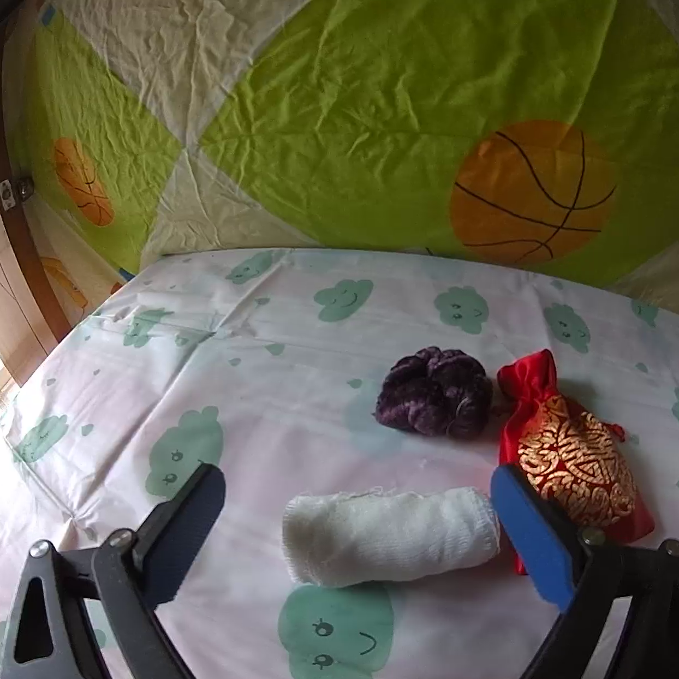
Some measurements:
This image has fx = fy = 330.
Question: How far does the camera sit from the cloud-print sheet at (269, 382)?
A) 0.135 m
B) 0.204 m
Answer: B)

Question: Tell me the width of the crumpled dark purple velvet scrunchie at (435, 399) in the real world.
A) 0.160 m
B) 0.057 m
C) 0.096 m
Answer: B)

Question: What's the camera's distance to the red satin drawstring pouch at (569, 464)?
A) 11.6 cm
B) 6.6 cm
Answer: A)

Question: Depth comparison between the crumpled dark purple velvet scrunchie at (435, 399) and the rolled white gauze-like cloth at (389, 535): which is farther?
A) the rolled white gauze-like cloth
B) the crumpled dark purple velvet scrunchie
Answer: B)

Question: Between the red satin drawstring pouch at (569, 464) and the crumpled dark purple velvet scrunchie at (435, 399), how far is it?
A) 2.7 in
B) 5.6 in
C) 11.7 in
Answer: A)

